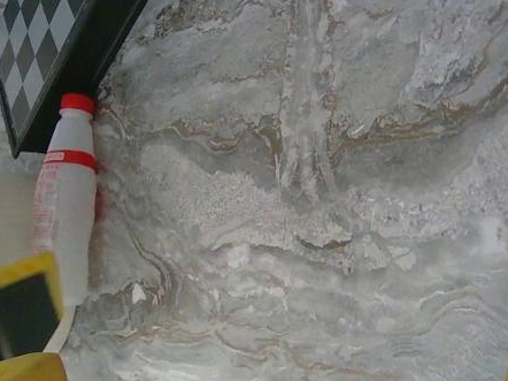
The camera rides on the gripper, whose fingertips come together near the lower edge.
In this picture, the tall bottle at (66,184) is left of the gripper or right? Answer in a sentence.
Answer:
The answer is left.
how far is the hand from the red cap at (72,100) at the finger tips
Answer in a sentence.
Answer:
That's about 42 cm.
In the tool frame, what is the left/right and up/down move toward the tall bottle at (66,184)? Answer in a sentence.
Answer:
You'd move 20 cm left and 9 cm down.
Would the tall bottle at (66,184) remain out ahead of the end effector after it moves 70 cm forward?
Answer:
no
